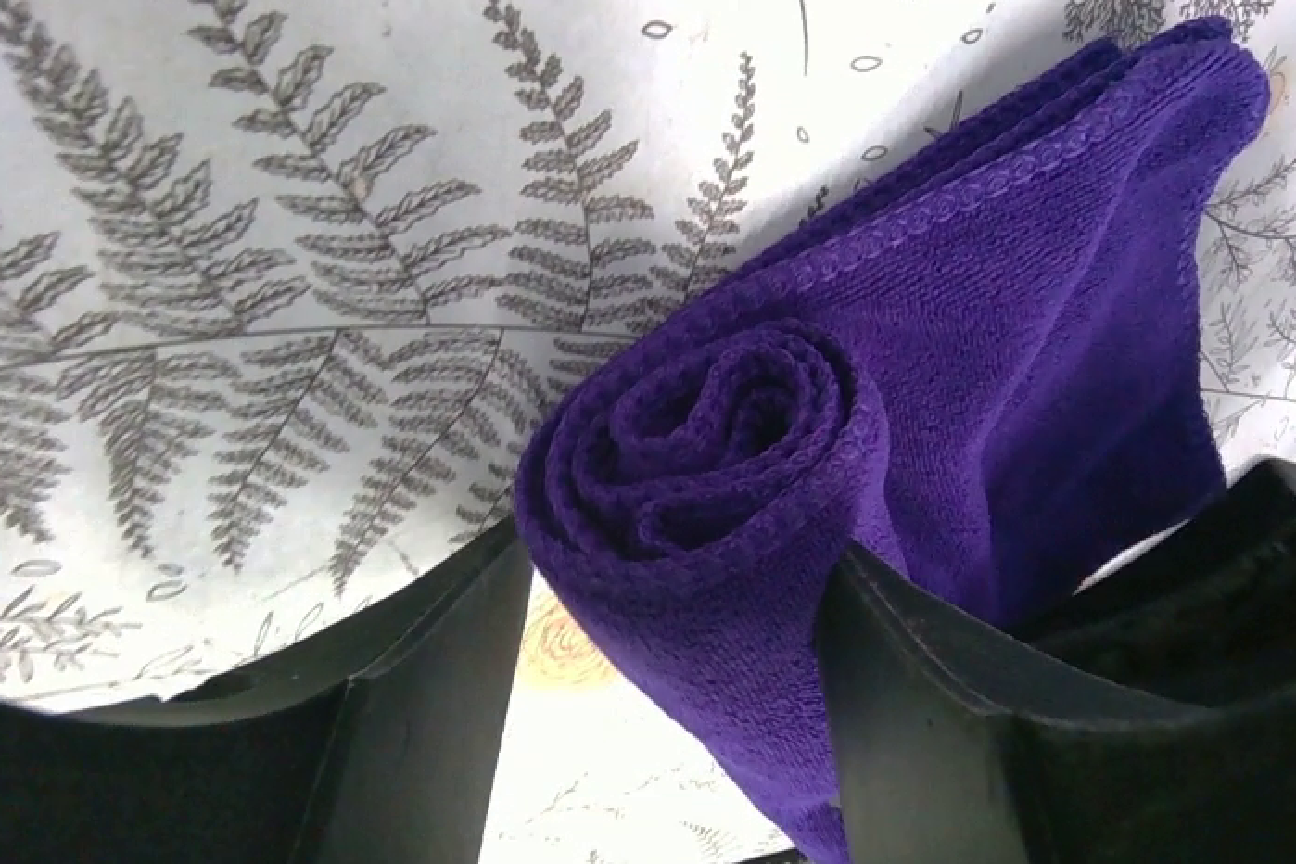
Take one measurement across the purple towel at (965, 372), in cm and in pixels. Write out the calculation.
True size ≈ 15.6 cm
Edge pixels: (646, 692), (1263, 76)
Apparent size = √((1263 − 646)² + (692 − 76)²) = 872 px
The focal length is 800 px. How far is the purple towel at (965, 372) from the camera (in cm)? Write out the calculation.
Depth = focal length × true size / apparent size = 800 × 15.6 / 872 = 14.3 cm
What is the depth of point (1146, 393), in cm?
19.4
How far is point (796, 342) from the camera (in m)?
0.130
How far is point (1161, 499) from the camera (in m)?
0.208
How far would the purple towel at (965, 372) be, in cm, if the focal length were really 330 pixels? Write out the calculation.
Depth = focal length × true size / apparent size = 330 × 15.6 / 872 = 5.9 cm
